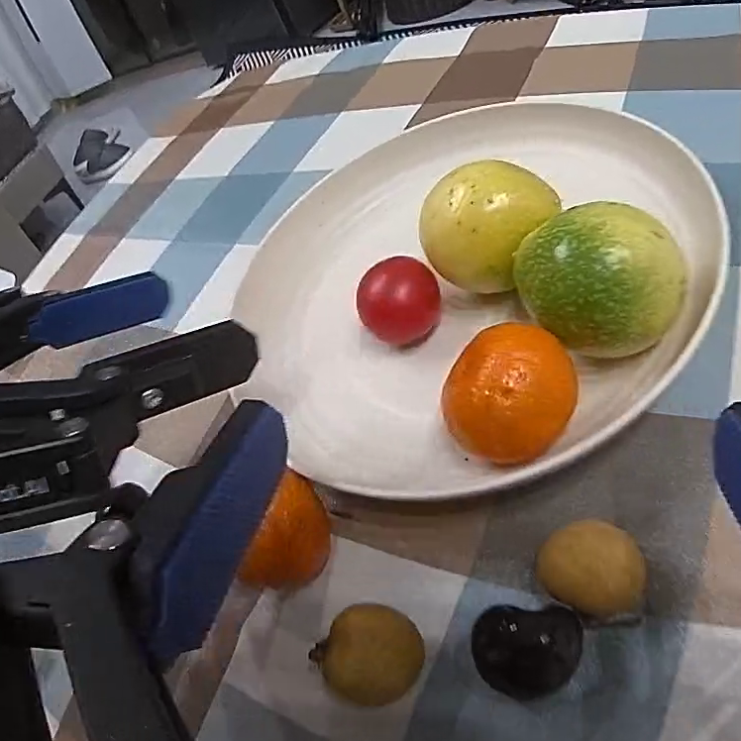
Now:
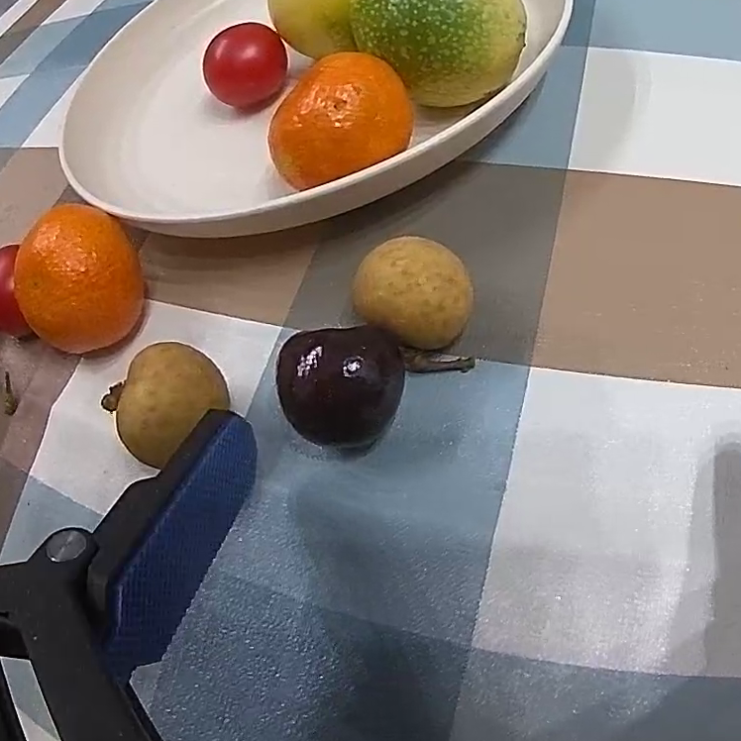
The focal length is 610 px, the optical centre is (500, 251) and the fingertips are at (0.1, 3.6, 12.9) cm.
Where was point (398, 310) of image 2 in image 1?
[581, 597]
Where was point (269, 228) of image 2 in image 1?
[450, 498]
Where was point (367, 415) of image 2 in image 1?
[552, 674]
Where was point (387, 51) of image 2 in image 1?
[554, 323]
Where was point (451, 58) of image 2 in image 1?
[618, 332]
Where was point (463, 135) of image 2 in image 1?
[629, 402]
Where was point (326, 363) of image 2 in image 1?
[517, 638]
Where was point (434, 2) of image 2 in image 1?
[600, 279]
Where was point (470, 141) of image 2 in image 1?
[636, 404]
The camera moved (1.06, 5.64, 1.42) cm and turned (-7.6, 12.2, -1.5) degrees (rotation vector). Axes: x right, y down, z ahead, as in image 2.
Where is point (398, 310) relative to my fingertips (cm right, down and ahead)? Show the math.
In image 1: (581, 597)
Lens distortion: too large to triangulate
Depth by eye ≈ 13.5 cm
Right of the camera = (x - centre x) × depth / focal length = (398 - 500) × 13.5 / 610 = -2.3 cm
Down from the camera = (y - centre y) × depth / focal length = (310 - 251) × 13.5 / 610 = 1.3 cm
Offset = (right, down, depth) - fingertips = (-2.3, 1.3, 13.5) - (0.1, 3.6, 12.9) = (-2.4, -2.3, 0.6) cm
Would closing now pinch that exact spot? no
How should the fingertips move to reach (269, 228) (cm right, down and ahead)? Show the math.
In image 1: (450, 498)
Lens distortion: too large to triangulate
Depth by eye ≈ 15.7 cm
Right of the camera ≈ -6.3 cm
Down from the camera ≈ -0.6 cm
Offset = (right, down, depth) - fingertips = (-6.3, -0.6, 15.7) - (0.1, 3.6, 12.9) = (-6.4, -4.2, 2.8) cm
Would closing now pinch that exact spot? no
